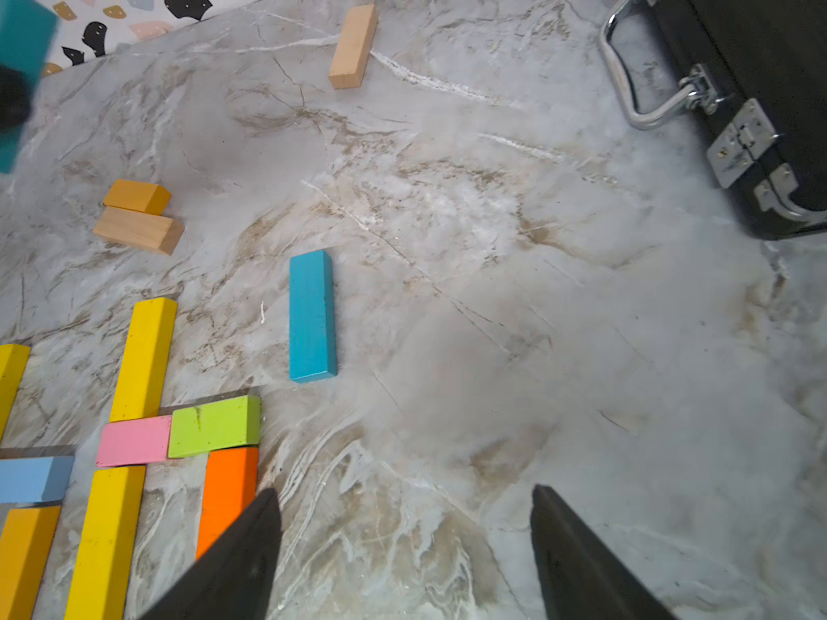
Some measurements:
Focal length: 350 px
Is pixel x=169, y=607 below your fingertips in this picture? yes
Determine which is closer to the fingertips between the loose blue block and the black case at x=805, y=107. the loose blue block
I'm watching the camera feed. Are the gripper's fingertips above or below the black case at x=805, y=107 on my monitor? below
